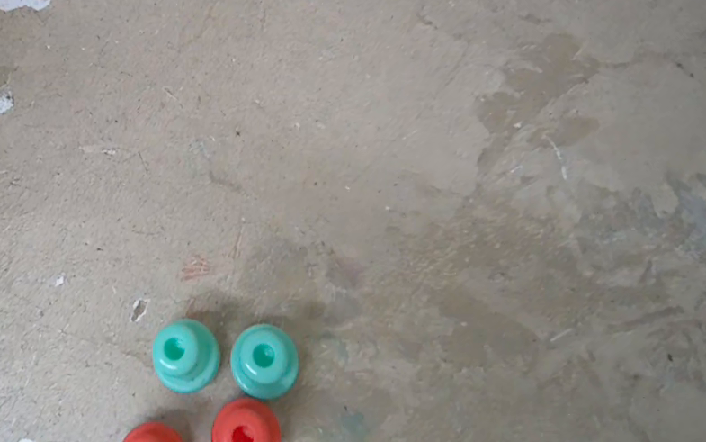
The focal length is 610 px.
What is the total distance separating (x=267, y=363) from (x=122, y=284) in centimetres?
7.5

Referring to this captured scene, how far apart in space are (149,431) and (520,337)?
146mm

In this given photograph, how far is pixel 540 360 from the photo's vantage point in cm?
26.6

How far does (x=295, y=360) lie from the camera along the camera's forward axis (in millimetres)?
229

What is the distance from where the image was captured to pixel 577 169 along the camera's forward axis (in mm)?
289

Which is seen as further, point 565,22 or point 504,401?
point 565,22

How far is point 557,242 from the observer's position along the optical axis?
0.279 metres

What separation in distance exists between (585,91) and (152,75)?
0.193 m

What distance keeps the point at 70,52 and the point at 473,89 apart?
190 millimetres

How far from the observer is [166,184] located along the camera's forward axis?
26.2 cm

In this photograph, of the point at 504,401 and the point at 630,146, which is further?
the point at 630,146

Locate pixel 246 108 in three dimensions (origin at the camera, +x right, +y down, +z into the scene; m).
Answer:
(-0.050, -0.049, 0.277)

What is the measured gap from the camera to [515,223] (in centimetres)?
27.9

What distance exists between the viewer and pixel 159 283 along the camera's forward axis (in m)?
0.251

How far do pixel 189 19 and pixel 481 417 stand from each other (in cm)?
20.5

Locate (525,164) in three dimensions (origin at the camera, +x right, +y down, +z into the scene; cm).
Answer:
(6.8, -2.4, 28.7)

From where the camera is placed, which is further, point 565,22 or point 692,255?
point 565,22

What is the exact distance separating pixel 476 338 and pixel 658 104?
12.5 cm

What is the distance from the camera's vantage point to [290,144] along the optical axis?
0.275m

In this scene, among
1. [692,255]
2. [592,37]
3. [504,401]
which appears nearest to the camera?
[504,401]

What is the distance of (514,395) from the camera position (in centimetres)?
26.1

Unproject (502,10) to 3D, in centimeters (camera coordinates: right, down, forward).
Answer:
(6.4, -9.2, 30.7)

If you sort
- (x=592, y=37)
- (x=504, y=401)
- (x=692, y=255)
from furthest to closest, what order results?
(x=592, y=37)
(x=692, y=255)
(x=504, y=401)
